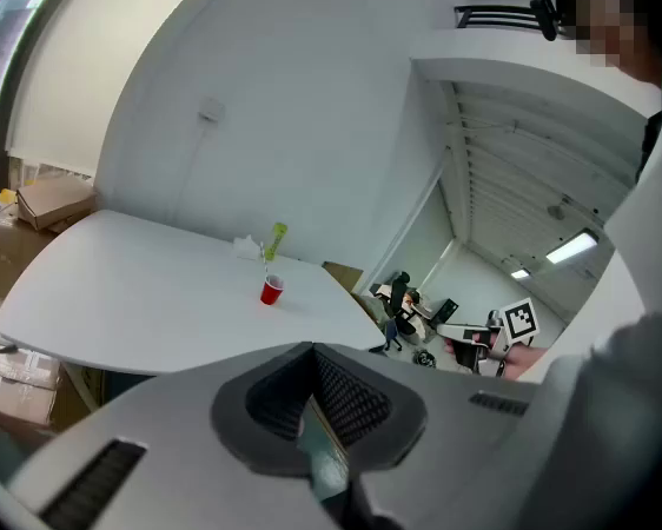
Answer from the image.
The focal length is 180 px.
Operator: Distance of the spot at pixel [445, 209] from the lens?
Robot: Close to 303.0 cm.
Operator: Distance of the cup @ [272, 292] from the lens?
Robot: Close to 51.0 cm.
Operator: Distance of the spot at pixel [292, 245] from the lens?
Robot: Close to 109.9 cm.
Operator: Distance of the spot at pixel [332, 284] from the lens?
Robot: Close to 96.6 cm.
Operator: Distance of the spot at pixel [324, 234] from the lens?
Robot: Close to 122.1 cm.
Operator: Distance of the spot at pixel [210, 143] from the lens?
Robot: Close to 52.7 cm.
